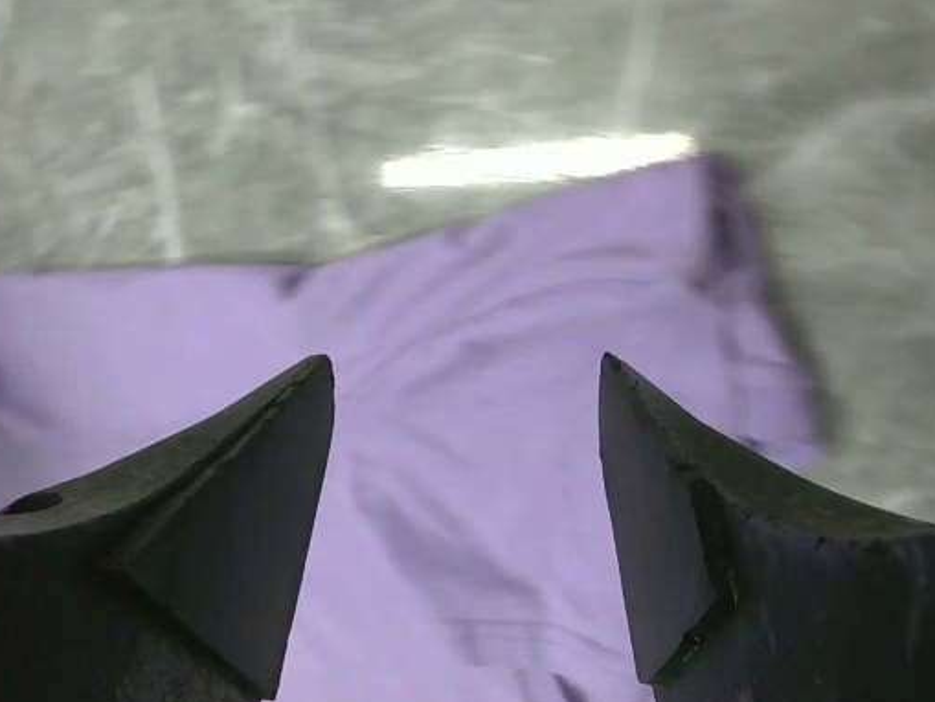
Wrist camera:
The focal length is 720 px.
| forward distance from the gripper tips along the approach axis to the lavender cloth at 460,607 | 1.5 centimetres |
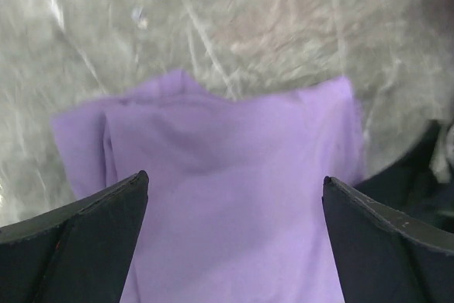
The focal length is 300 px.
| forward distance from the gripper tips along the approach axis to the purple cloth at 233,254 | 1.7 centimetres |
